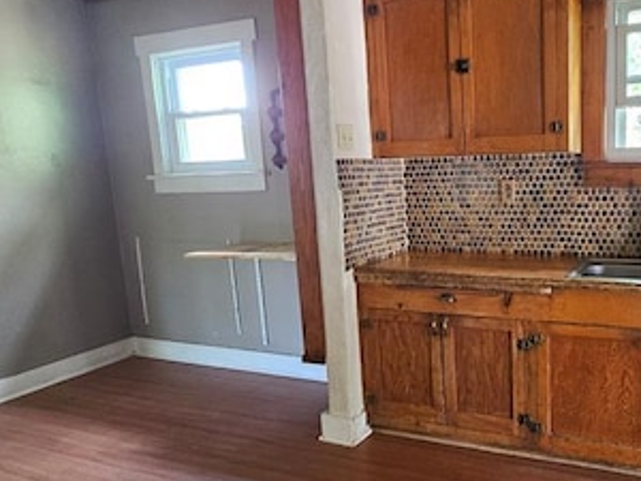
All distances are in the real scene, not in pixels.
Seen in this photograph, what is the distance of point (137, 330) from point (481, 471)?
2.96 meters

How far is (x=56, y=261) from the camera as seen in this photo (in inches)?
167

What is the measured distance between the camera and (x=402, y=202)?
122 inches

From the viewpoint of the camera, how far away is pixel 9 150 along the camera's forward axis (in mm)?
3993

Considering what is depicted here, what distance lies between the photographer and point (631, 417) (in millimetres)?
2082

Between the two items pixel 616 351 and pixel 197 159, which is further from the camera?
pixel 197 159

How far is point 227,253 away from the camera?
3.53m

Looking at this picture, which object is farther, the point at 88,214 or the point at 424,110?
the point at 88,214

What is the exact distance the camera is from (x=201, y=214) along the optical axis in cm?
406

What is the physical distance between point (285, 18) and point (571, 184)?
63.7 inches

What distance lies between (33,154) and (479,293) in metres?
3.00

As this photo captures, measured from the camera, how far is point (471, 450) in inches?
99.3

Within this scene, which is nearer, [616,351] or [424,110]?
[616,351]

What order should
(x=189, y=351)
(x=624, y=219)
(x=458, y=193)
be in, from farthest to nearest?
(x=189, y=351)
(x=458, y=193)
(x=624, y=219)

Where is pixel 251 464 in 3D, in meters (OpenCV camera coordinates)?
(-0.28, 1.00, 2.72)

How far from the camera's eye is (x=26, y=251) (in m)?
4.09

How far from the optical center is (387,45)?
2737mm

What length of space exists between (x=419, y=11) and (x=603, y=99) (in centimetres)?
91

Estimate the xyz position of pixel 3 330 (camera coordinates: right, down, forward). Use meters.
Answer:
(-1.78, 0.53, 3.97)

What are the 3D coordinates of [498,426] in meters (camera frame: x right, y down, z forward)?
(0.78, 0.82, 2.43)

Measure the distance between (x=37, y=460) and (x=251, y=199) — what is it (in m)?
1.71

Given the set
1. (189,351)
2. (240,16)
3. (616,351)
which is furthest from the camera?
(189,351)

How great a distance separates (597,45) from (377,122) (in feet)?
3.50
